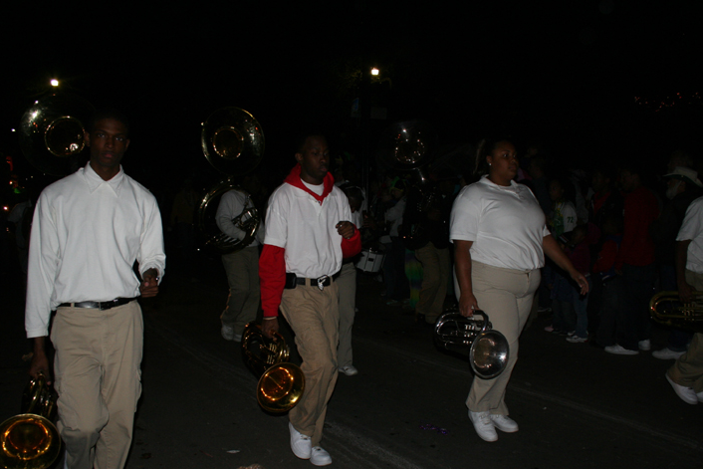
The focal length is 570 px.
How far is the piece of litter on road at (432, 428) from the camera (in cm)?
469.5
